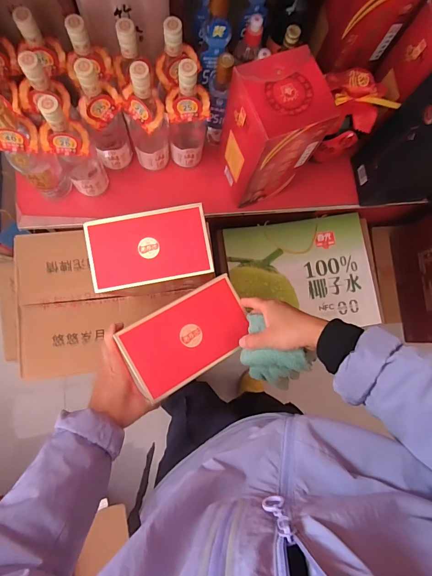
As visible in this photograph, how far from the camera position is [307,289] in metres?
0.983

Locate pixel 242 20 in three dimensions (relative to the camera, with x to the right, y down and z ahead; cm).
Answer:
(4.8, -48.7, 61.8)

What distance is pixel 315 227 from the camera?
1006mm

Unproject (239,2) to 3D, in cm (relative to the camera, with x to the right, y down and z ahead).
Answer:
(4.0, -49.9, 59.3)

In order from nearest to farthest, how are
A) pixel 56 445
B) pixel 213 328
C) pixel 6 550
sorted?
pixel 6 550 < pixel 56 445 < pixel 213 328

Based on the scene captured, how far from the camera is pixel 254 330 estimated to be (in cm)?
47.2

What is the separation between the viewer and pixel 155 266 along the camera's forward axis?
524mm

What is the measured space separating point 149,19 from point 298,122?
0.314 meters

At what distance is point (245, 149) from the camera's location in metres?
0.591

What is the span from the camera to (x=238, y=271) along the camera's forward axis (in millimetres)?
955

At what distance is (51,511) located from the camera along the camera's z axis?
0.342 meters

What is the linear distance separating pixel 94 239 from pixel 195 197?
36.7 centimetres

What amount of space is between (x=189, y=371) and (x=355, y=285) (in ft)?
2.268

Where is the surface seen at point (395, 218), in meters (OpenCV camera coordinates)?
(0.517, -0.201, 0.975)

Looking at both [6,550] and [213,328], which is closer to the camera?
[6,550]

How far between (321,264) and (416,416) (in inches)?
27.79

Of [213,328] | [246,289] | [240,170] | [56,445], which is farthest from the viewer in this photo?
[246,289]

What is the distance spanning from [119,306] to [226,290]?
1.214ft

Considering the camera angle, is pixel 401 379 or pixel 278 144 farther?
pixel 278 144

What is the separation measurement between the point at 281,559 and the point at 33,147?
63.0 cm

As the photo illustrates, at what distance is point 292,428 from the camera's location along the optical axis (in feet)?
1.084

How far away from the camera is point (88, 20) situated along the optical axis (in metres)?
0.547

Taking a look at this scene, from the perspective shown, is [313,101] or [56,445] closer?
[56,445]
